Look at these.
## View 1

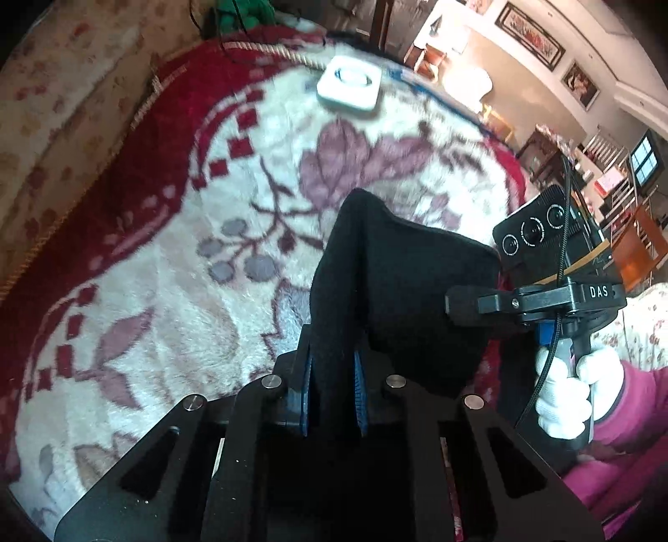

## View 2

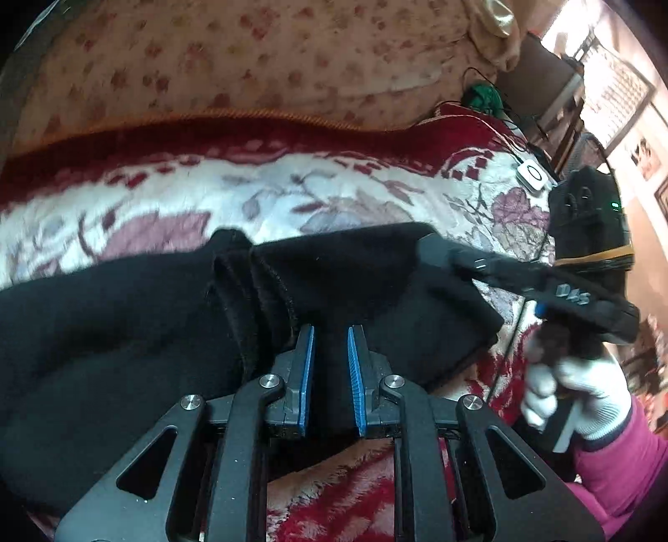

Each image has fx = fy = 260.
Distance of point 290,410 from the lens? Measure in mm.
68
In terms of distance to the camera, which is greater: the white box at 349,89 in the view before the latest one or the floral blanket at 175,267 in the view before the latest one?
white box
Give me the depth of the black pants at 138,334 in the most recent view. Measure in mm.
93
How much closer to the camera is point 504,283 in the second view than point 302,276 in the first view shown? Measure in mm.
84
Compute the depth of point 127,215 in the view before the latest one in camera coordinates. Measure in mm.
199
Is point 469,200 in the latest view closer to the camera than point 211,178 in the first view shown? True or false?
false
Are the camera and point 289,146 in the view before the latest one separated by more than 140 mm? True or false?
true
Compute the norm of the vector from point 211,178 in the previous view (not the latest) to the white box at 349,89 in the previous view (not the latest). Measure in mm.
170
